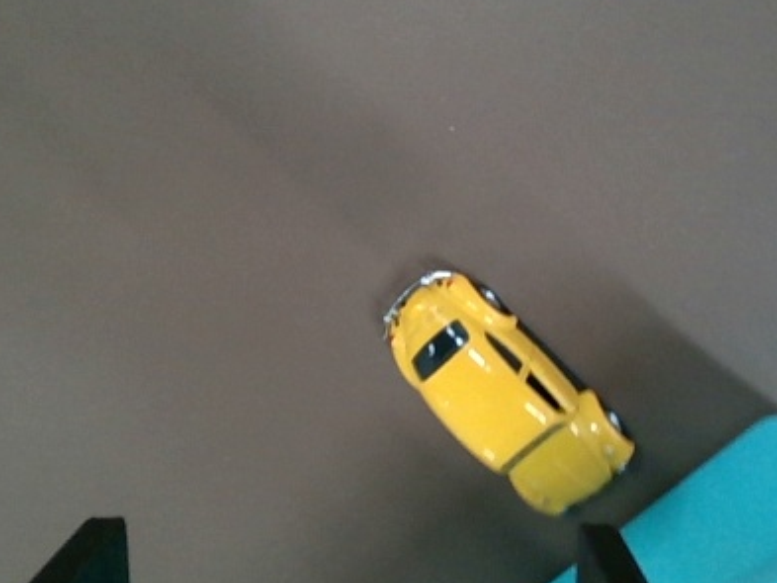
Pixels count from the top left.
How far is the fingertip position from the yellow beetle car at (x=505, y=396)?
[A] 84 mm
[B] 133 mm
B
